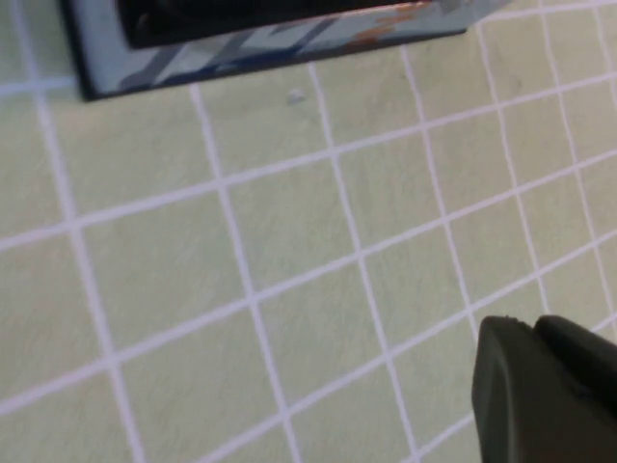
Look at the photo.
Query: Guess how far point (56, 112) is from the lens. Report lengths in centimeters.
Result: 19.5
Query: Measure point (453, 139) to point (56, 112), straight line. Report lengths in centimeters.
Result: 18.5
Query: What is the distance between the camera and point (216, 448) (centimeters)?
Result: 21.8
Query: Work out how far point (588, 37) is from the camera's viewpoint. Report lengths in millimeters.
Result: 354
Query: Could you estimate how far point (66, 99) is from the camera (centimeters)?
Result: 19.6
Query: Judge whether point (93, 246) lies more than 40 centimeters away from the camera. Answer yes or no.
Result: No
